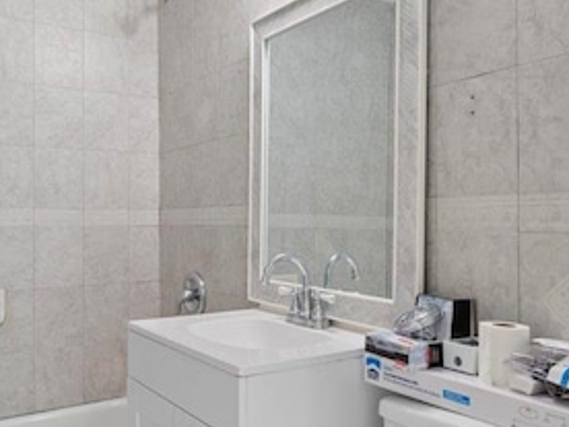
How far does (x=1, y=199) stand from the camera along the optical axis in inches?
92.3

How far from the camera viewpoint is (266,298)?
1975 millimetres

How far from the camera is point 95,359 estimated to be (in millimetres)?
2567

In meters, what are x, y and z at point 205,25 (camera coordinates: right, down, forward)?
(-0.32, -0.74, 2.36)

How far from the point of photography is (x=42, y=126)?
2.44 metres

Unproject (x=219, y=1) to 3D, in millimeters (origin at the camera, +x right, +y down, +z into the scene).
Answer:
(-253, -801, 2262)

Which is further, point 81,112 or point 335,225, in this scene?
point 81,112

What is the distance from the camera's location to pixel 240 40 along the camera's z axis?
214 cm

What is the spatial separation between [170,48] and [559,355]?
6.92 ft

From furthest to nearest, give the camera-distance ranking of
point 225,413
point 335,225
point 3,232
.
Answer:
point 3,232
point 335,225
point 225,413

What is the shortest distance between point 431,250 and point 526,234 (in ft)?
0.81

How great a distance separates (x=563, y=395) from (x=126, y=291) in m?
2.02

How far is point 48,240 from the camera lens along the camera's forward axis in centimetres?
245

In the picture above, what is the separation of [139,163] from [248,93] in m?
0.82

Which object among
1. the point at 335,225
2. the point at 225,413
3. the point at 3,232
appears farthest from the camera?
the point at 3,232

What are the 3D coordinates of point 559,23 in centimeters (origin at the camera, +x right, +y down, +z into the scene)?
(52, -36, 119)

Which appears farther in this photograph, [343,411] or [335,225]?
[335,225]

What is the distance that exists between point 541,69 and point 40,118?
195 cm

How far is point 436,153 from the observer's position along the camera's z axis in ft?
4.71

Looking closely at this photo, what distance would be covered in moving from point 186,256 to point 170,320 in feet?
2.59

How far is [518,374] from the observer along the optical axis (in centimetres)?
107

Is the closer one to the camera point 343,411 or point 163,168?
point 343,411

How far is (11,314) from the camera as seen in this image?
2362mm
